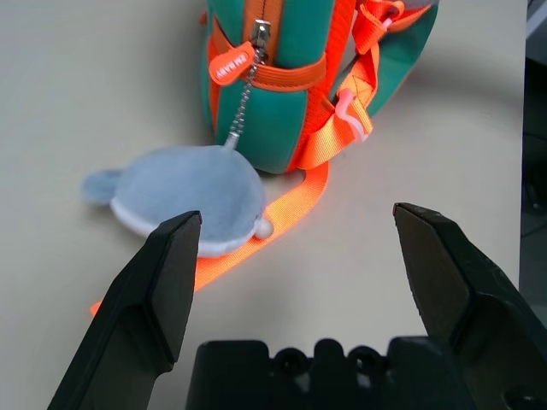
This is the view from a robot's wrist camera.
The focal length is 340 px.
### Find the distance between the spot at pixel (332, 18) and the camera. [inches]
Close to 6.7 in.

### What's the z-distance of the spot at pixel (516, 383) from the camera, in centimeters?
Looks like 6.9 cm.

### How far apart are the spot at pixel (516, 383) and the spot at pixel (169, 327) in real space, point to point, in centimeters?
Estimated: 7.9 cm.

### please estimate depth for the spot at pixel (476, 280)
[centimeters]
Roughly 7.9 cm from the viewpoint.

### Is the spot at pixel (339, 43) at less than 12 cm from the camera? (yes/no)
no

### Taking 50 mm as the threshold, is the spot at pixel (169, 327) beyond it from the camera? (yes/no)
yes

